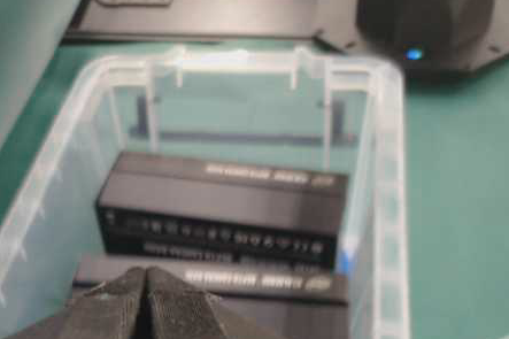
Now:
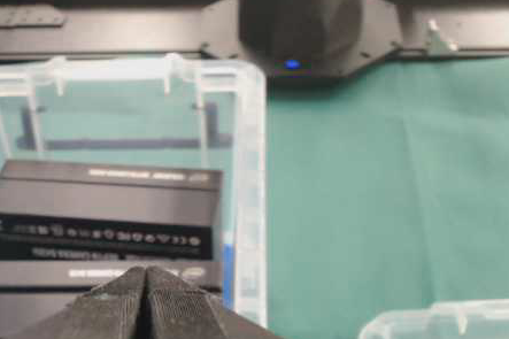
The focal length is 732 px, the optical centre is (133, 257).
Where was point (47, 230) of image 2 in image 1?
[160, 227]
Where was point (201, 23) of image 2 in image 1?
[316, 7]
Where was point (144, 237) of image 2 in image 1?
[262, 241]
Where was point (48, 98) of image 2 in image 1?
[165, 88]
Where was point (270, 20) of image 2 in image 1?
[393, 7]
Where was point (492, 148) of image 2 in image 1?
out of view
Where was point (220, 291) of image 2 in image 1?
[345, 305]
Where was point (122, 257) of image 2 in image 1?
[236, 261]
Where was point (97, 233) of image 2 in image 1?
[212, 234]
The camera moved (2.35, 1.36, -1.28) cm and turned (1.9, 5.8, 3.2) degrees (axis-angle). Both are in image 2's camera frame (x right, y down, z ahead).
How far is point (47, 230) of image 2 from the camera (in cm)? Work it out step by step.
In image 1: (160, 227)
Lens distortion: small
Without the rotation = (160, 227) rotated by (-1.9, -5.8, -3.2) degrees = (85, 252)
Disparity in x = 85 - 47 = 38 px
Pixels from centre = 85 - 133 = -48 px
Depth = (focal length * move right - pixels from centre * move ahead) / disparity = (732 * 2.35 - (-48) * (-1.28)) / 38 = (1720.2 - 61.44) / 38 = 1658.76 / 38 = 43.7 cm
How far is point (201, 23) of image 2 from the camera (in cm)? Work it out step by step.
In image 1: (316, 7)
Lens distortion: small
Without the rotation = (316, 7) rotated by (-1.9, -5.8, -3.2) degrees = (224, 31)
Disparity in x = 224 - 201 = 23 px
Pixels from centre = 224 - 133 = 91 px
Depth = (focal length * move right - pixels from centre * move ahead) / disparity = (732 * 2.35 - 91 * (-1.28)) / 23 = (1720.2 - (-116.48)) / 23 = 1836.68 / 23 = 79.9 cm
